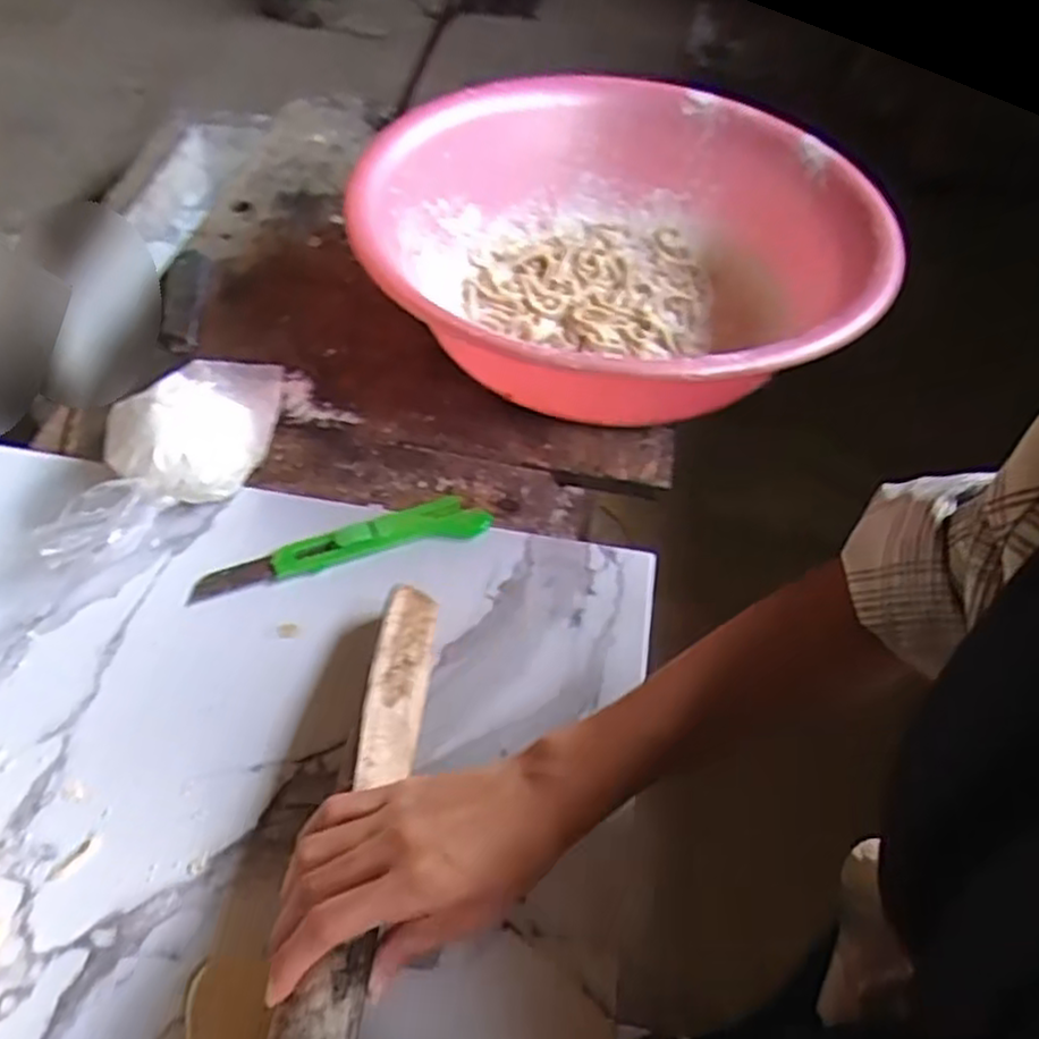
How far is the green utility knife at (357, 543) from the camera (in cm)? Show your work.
Edges: (194, 585), (492, 516)
True size across the view ≈ 20.2 cm
Apparent size = √((492 - 194)² + (585 - 516)²) = 306 px
Focal length ≈ 830 px
Distance from the camera = focal length × true size / apparent size = 830 × 20.2 / 306 = 54.8 cm
